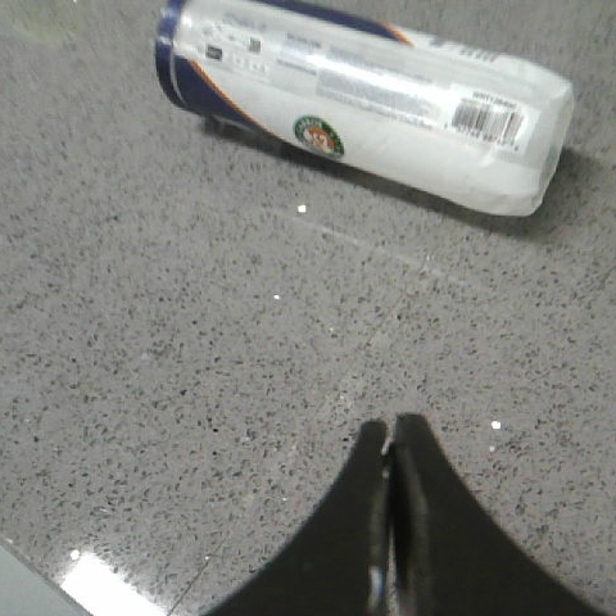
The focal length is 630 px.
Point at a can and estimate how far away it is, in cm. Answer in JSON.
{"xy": [461, 122], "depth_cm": 29.4}
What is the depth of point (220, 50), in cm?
32.4
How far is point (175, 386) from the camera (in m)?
0.298
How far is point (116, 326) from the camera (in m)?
0.316
